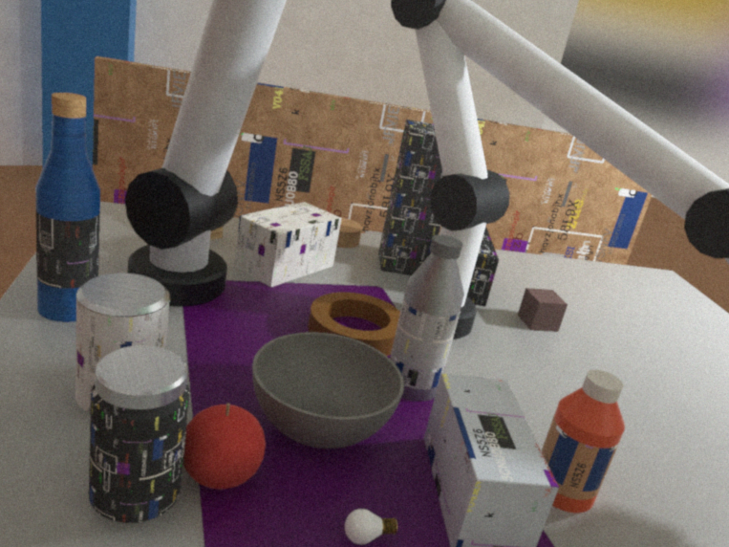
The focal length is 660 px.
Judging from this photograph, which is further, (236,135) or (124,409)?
(236,135)

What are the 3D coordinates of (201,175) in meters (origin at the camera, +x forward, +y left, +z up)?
(0.726, 0.179, 0.107)

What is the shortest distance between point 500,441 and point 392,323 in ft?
0.912

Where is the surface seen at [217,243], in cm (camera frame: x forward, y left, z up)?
(96.0, 21.3, 4.4)

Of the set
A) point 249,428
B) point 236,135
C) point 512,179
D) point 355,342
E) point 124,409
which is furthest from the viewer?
point 512,179

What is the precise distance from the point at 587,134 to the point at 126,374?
1.666ft

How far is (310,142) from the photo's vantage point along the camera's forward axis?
1.187 metres

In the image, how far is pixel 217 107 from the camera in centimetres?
68.7

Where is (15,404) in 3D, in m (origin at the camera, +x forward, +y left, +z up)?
(0.572, 0.300, -0.112)

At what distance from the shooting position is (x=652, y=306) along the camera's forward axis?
1047 mm

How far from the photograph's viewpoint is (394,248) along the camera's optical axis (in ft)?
3.157

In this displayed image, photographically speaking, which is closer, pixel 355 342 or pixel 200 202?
pixel 355 342

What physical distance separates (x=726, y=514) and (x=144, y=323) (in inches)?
21.61

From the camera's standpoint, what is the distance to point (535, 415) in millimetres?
703

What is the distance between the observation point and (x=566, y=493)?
22.41 inches

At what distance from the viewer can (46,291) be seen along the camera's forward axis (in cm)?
68.7

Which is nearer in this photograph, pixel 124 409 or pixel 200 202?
pixel 124 409

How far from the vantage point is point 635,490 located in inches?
24.40

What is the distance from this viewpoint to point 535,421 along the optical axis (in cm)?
69.3

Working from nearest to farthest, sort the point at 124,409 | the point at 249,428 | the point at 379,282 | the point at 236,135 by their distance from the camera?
the point at 124,409 < the point at 249,428 < the point at 236,135 < the point at 379,282

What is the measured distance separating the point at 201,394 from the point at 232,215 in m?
0.258

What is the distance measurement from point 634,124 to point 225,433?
1.631 feet

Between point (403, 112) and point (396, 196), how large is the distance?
316mm
